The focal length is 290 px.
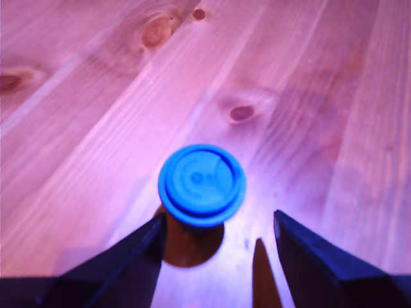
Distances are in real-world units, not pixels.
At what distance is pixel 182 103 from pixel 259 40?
9.1cm

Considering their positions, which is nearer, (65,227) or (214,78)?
(65,227)

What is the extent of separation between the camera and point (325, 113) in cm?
19.5

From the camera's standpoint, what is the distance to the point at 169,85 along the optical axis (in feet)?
0.662

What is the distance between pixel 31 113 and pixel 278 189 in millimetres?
157

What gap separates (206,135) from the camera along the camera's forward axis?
181mm

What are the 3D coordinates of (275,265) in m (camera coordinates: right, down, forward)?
(0.033, 0.053, 0.140)

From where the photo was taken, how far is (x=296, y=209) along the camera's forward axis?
0.515ft

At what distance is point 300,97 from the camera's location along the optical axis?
202 millimetres

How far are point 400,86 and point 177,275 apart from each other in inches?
8.01

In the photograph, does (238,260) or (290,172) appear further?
(290,172)

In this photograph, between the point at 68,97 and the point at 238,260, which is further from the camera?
the point at 68,97

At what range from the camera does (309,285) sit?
0.294ft

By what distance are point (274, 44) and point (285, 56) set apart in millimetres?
16

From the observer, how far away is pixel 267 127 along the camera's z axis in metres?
0.186

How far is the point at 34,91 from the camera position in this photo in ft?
0.627

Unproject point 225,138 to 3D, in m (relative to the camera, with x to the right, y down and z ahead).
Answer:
(0.011, -0.011, 0.180)

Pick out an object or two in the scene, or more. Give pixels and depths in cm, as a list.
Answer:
- blue capsule (202, 184): 11.4 cm
